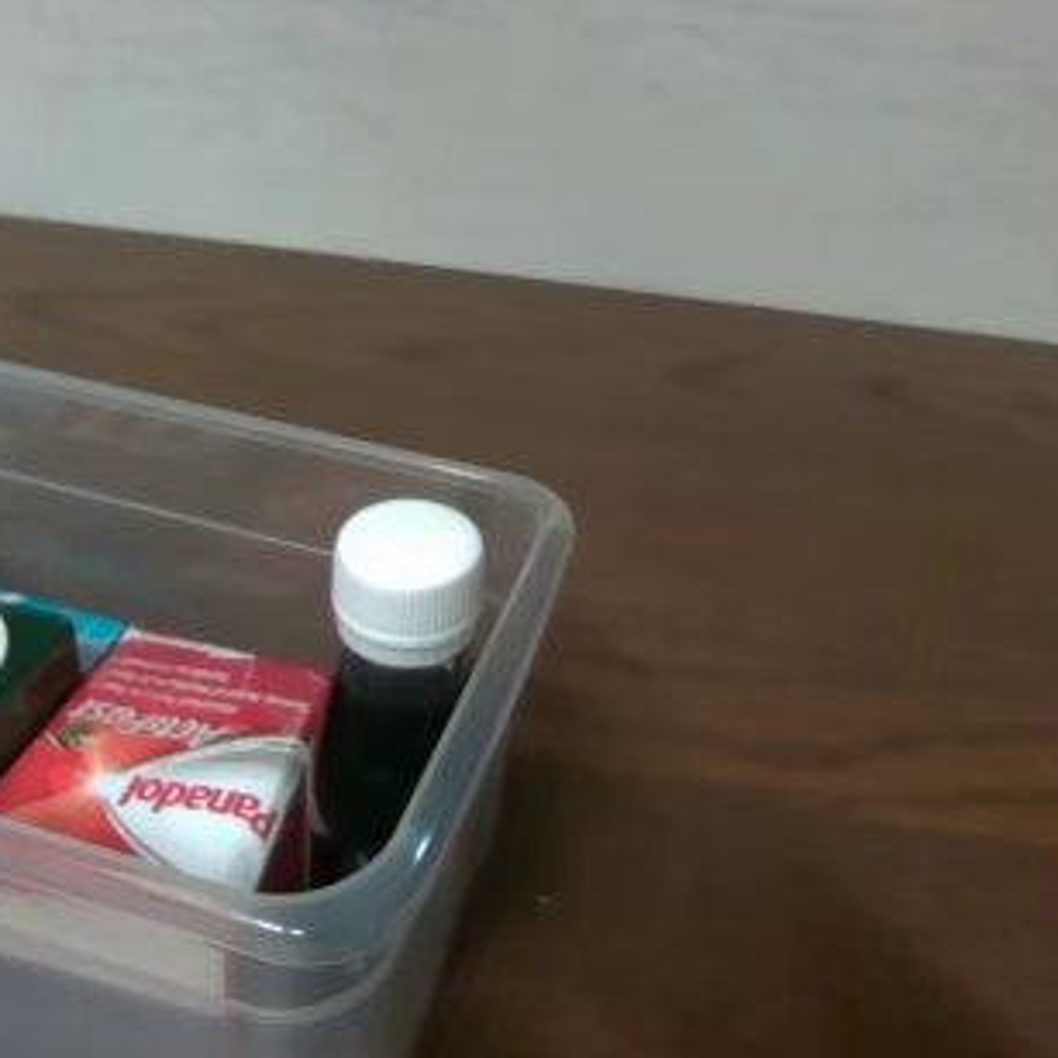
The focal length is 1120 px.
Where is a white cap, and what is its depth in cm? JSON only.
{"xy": [408, 542], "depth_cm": 21.6}
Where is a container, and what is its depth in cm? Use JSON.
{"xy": [132, 504], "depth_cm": 30.9}
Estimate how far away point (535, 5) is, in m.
0.531
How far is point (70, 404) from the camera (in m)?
0.297
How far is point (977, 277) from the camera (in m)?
0.570
